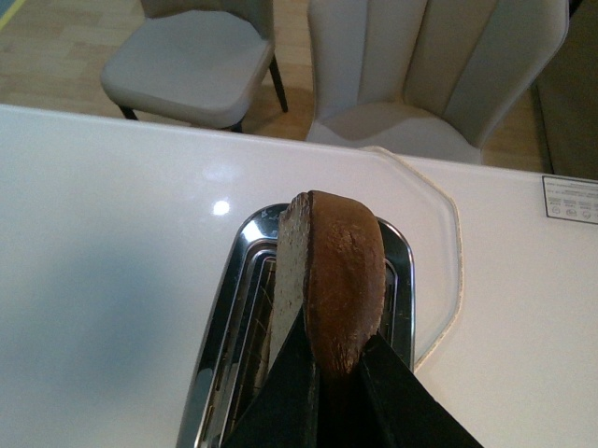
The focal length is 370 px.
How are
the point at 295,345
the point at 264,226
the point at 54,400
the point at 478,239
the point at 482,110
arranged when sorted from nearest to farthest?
the point at 295,345 → the point at 264,226 → the point at 54,400 → the point at 478,239 → the point at 482,110

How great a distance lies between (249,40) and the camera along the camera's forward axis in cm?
114.7

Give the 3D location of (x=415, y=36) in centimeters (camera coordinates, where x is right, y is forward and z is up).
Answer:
(27.0, 85.7, 44.5)

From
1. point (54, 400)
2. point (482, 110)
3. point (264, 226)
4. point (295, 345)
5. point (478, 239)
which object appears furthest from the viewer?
point (482, 110)

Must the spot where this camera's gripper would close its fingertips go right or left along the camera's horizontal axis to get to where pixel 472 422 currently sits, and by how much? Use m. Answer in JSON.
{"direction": "right", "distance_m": 0.188}

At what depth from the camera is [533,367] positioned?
0.443 meters

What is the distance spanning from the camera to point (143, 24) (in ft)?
3.911

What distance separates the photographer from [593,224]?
0.527 m

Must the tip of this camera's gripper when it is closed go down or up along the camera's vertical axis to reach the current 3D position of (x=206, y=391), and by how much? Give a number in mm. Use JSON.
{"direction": "down", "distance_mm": 94}

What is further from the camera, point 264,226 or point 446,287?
point 446,287

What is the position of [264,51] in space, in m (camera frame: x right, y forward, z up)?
(-0.104, 1.135, 0.541)

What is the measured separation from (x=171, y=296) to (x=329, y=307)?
45.3cm

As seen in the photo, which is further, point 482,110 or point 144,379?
point 482,110

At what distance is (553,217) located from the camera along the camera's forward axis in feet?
1.748

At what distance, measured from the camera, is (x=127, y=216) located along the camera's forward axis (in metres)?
0.549

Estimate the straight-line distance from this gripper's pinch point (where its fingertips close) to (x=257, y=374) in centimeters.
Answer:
20.3

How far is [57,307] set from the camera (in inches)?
19.19

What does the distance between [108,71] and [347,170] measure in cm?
90.3

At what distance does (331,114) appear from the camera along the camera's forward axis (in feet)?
3.307

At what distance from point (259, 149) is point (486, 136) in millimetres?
643

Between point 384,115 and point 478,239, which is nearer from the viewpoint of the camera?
point 478,239

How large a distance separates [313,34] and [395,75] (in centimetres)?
26.1

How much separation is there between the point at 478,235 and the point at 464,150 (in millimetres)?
521

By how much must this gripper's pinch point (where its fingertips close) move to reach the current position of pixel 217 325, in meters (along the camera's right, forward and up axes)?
(-0.070, 0.183, -0.052)

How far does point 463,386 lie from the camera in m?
0.434

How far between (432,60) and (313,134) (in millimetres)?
338

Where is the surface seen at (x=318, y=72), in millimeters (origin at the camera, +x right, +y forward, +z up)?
(46, 883, 372)
